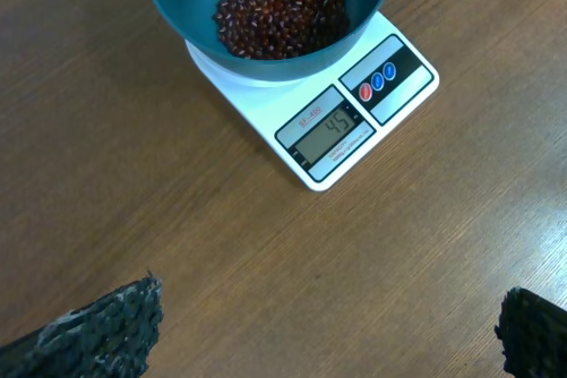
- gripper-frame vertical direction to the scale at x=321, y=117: down
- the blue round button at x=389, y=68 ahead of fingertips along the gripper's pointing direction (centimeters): 26.1
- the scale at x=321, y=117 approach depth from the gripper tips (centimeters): 23.1
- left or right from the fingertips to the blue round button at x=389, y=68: right
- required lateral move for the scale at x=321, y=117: left
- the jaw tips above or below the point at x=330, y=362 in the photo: above
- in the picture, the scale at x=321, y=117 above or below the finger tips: above
